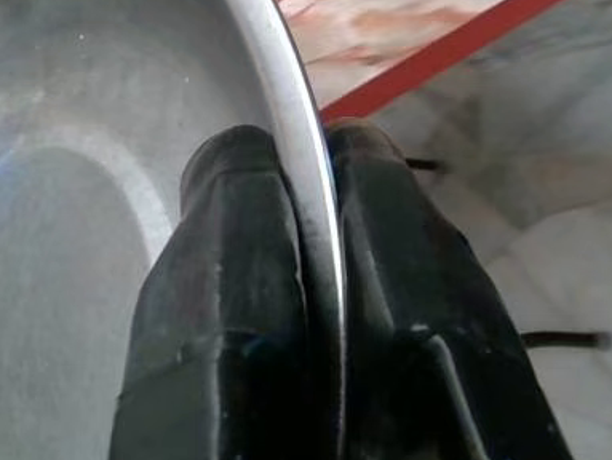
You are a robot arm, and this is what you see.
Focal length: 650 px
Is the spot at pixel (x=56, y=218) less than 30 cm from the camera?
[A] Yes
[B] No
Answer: A
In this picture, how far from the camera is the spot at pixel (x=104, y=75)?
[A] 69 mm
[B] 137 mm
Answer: B
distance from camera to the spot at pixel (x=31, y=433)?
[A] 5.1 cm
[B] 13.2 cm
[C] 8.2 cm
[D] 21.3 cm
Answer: B
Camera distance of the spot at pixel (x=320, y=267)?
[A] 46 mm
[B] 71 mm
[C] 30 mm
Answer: B
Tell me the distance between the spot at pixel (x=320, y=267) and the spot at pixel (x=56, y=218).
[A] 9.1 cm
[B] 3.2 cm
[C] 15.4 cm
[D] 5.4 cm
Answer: A
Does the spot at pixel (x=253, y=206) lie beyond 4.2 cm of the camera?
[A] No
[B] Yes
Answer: B
